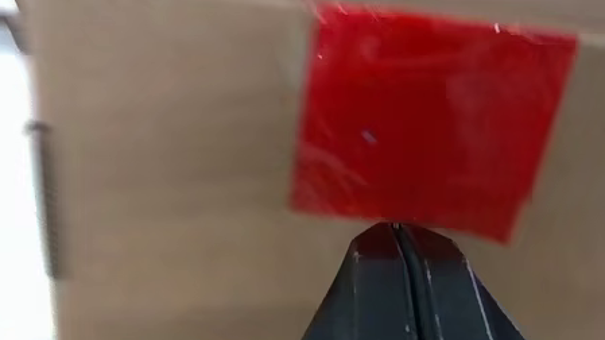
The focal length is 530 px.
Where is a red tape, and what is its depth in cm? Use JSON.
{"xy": [427, 119], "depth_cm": 8.9}
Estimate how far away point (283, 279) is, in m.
0.10
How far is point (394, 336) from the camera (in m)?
0.06
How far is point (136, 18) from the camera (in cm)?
8.4
